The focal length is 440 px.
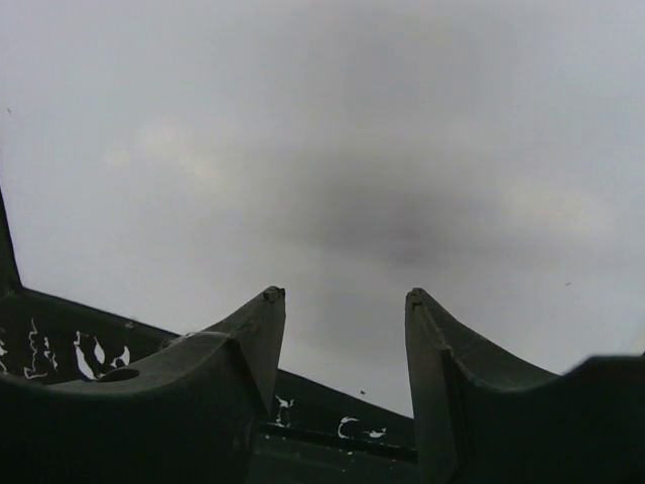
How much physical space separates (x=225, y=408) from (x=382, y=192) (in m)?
0.118

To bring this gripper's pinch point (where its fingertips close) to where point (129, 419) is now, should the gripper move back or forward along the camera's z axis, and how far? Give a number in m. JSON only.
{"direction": "back", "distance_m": 0.097}

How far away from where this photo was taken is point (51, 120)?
0.680 feet

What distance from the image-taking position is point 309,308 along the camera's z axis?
21.8 centimetres

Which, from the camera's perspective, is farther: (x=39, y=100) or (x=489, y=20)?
(x=39, y=100)

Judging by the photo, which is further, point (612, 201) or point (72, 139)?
point (72, 139)

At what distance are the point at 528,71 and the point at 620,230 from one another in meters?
0.073

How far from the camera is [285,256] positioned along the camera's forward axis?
20.9 centimetres

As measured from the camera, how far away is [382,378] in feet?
0.742

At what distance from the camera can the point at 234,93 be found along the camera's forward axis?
18.0cm

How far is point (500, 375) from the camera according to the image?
7.0cm

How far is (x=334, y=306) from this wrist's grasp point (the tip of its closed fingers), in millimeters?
66

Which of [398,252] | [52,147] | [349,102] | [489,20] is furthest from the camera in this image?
[52,147]

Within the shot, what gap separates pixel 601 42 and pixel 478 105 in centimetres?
4.4

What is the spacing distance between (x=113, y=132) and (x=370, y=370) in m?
0.166

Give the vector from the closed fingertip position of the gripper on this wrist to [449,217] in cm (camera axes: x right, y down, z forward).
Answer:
(4.7, -3.0, 3.0)

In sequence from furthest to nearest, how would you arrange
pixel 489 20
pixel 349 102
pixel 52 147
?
pixel 52 147
pixel 349 102
pixel 489 20

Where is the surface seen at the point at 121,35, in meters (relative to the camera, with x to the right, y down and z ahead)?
(-0.080, -0.082, 0.182)

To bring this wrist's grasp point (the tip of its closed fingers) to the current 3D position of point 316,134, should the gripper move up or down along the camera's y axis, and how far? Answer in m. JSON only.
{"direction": "up", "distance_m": 0.063}

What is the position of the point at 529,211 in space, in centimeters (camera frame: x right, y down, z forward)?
(8.4, -1.2, 16.9)

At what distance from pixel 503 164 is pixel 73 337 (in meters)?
0.265

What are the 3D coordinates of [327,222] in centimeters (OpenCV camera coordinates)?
(0.3, -0.9, 19.6)

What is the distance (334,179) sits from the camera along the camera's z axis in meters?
0.186

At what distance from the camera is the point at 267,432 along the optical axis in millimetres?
277

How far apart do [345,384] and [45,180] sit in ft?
0.593

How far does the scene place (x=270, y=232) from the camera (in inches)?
8.07

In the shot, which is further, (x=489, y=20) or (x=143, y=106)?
(x=143, y=106)
